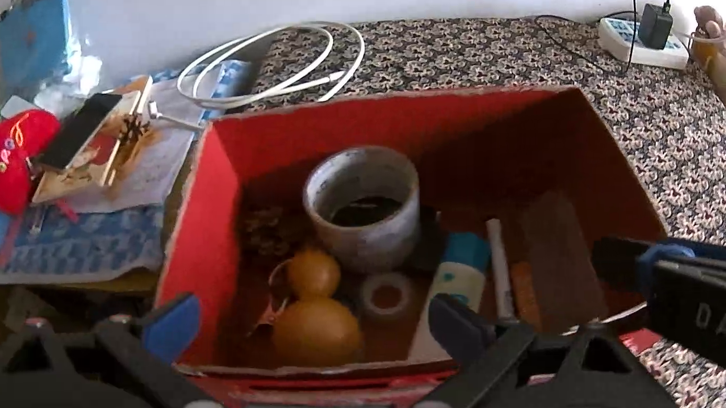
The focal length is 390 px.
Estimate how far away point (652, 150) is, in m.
0.33
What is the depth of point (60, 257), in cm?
41.1
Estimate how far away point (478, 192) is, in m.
0.33
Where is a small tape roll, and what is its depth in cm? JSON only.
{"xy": [393, 281], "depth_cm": 28.9}
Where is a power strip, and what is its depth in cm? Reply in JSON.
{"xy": [614, 33], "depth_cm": 43.1}
